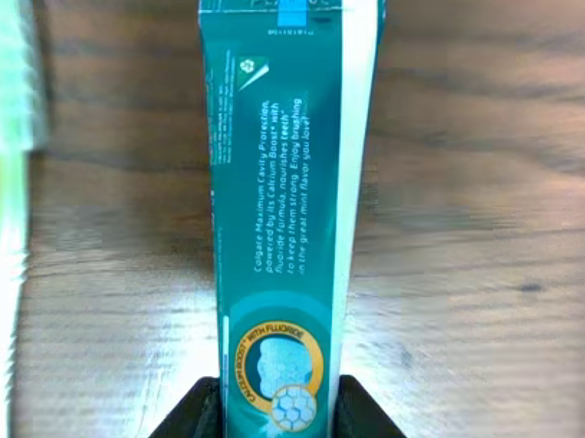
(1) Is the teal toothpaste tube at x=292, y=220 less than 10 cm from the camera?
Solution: Yes
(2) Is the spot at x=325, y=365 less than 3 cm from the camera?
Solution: No
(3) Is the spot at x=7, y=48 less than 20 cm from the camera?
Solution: Yes
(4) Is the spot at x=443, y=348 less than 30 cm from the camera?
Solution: Yes
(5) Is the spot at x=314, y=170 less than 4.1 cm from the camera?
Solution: No
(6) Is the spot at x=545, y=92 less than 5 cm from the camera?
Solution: No
